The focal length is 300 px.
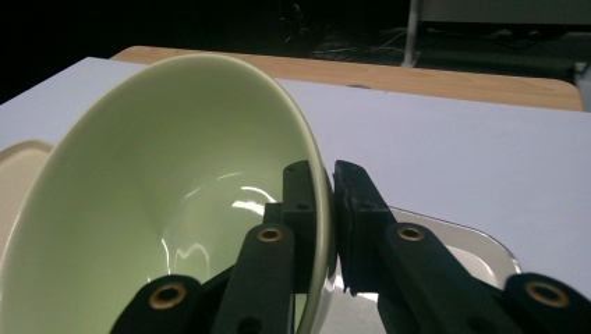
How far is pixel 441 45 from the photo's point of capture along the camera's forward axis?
5.657 ft

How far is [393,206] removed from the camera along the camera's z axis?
255mm

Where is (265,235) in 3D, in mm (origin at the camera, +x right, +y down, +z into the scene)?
(-7, 16, 70)

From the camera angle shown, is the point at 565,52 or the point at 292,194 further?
the point at 565,52

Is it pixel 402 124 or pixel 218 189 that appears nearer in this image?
pixel 218 189

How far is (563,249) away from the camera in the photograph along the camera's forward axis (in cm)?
20.9

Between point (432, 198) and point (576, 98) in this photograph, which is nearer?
point (432, 198)

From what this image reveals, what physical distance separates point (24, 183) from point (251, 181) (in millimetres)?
337

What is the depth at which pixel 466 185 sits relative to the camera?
25.8 centimetres

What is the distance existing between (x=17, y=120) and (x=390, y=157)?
1.814 ft

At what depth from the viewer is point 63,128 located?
0.426m

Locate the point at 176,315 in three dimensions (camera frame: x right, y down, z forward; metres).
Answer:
(-0.020, 0.025, 0.051)

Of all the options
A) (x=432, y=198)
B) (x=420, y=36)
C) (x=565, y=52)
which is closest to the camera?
(x=432, y=198)

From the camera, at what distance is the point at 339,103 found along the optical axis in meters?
0.369

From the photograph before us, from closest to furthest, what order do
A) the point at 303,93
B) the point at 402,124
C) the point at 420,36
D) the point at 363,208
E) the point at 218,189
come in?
1. the point at 363,208
2. the point at 218,189
3. the point at 402,124
4. the point at 303,93
5. the point at 420,36

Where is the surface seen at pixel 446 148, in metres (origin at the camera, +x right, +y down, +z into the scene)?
(0.147, -0.018, 0.293)

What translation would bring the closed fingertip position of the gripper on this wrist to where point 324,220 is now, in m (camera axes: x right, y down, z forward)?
(-0.001, 0.007, -0.035)

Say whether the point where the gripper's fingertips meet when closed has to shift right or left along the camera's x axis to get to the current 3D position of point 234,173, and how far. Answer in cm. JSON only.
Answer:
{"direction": "left", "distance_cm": 4.3}

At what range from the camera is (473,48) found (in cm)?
166.0

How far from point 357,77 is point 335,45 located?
1625mm

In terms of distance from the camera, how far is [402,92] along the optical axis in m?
0.398

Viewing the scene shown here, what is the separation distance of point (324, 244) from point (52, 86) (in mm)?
654

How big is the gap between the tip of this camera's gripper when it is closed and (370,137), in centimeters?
22.3

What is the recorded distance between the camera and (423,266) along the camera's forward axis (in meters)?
0.058

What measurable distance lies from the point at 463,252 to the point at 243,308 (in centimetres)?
21.2

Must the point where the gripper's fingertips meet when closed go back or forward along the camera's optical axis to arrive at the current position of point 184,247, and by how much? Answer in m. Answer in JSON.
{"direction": "forward", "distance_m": 0.057}

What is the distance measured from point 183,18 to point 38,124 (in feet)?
3.516
